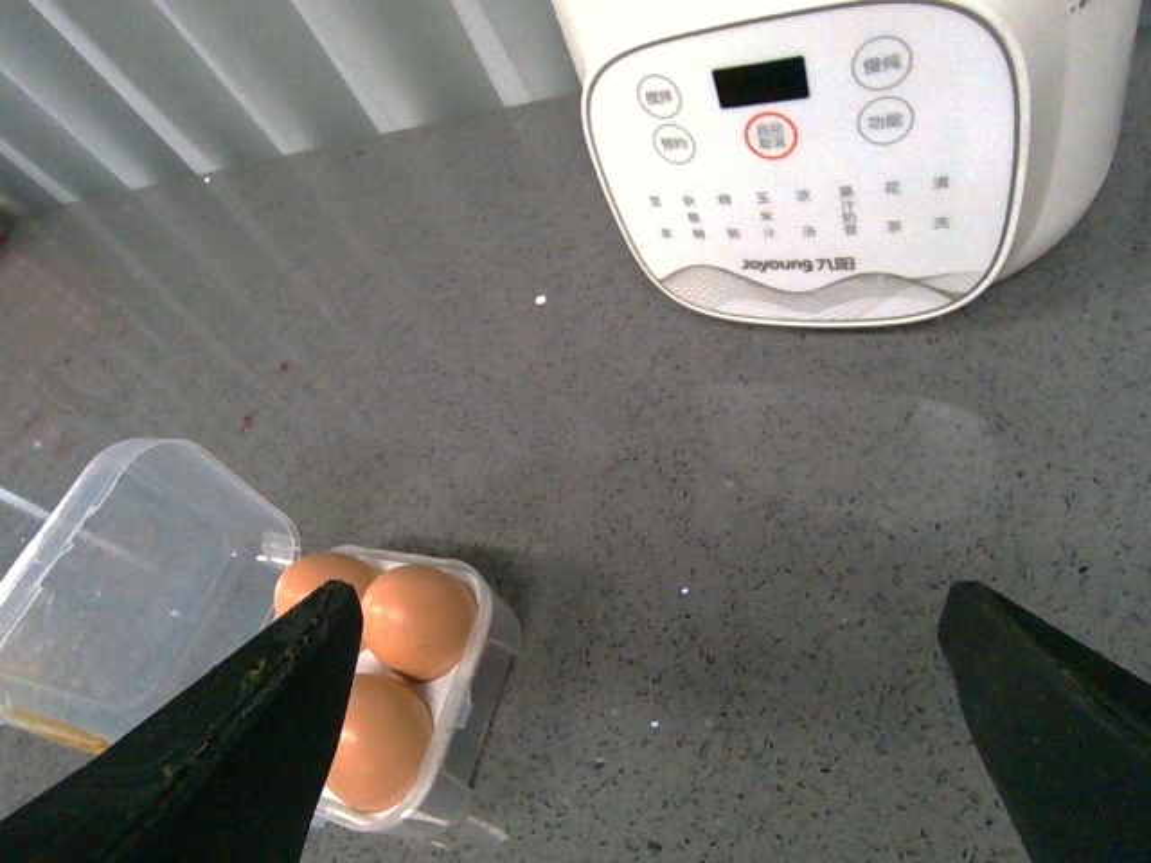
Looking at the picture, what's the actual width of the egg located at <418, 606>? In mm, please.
42 millimetres
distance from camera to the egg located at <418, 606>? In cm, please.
25.9 centimetres
